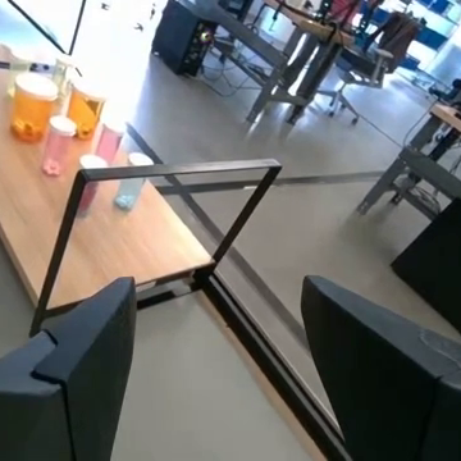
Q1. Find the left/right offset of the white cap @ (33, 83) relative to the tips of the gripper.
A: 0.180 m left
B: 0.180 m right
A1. A

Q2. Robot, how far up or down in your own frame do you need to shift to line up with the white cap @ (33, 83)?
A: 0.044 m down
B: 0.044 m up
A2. B

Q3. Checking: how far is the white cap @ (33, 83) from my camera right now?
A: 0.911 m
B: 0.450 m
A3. B

